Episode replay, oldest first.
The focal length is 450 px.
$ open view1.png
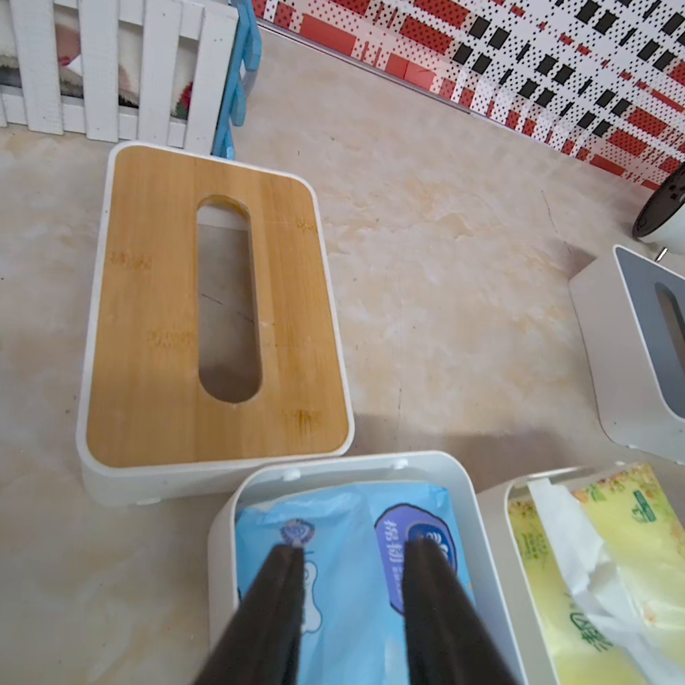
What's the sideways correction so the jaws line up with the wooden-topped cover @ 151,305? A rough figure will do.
Maybe 4in left.
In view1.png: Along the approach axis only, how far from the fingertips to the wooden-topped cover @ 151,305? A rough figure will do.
Approximately 5in.
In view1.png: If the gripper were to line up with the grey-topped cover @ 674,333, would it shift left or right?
Right, judging by the image.
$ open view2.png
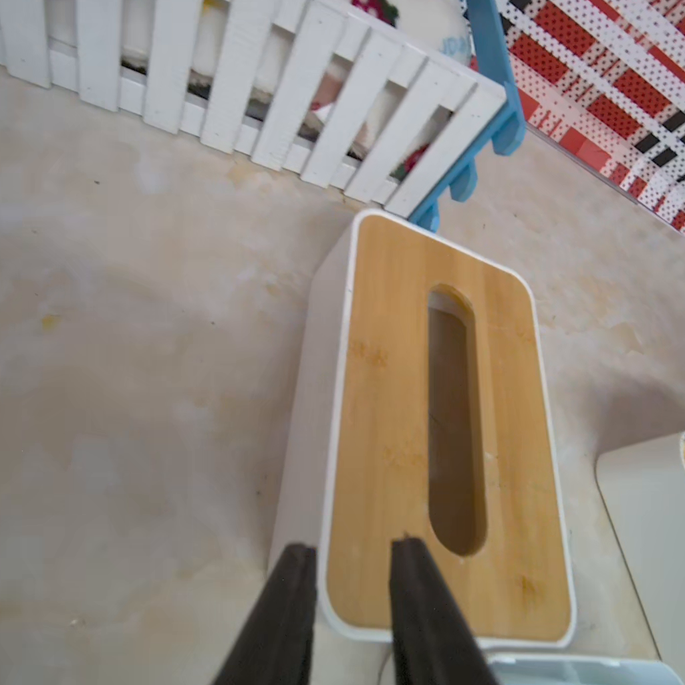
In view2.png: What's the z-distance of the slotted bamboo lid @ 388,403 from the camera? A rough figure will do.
It's roughly 7in from the lens.
